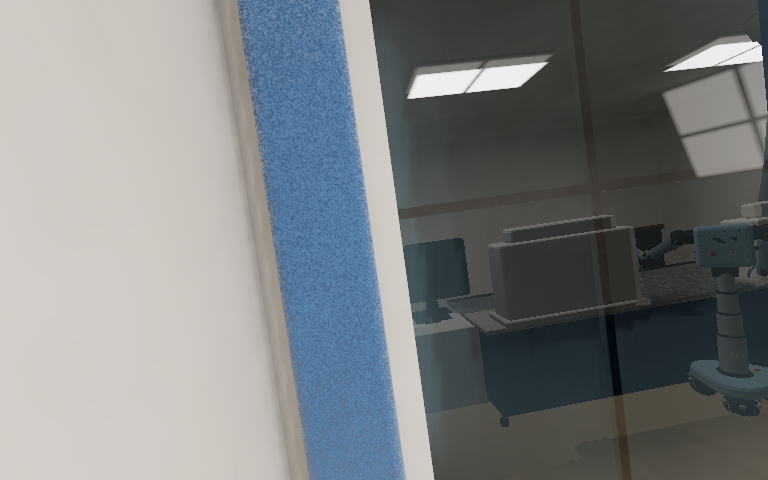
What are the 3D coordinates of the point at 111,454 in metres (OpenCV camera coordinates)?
(-0.241, 0.190, 0.302)

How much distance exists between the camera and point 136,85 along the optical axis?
16.61 inches

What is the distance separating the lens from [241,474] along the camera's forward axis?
22.27 inches

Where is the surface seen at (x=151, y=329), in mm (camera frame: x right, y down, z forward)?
(-261, 100, 383)

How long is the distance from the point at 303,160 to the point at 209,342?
39.8cm

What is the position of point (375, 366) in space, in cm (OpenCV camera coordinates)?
(-1.9, 28.0, 75.5)

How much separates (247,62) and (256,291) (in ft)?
1.632

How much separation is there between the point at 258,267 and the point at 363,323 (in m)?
0.292

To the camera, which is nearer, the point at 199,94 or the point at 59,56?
the point at 59,56

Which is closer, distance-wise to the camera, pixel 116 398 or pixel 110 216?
pixel 116 398

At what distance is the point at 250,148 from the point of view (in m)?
0.814

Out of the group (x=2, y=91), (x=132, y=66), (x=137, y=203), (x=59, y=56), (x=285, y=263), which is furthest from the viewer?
(x=285, y=263)

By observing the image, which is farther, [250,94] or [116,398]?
[250,94]

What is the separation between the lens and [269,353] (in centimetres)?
81.9

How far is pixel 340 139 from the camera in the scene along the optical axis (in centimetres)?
73.4

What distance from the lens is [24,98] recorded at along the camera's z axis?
26.7 centimetres

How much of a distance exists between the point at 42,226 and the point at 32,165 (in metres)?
0.048

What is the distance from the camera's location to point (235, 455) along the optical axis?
55.3cm

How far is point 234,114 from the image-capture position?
0.808m

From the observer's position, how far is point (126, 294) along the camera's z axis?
0.351 meters

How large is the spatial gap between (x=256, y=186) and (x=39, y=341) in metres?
0.604

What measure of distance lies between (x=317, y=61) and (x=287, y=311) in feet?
1.764

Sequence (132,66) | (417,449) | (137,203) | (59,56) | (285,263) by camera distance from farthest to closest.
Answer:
(417,449)
(285,263)
(132,66)
(137,203)
(59,56)
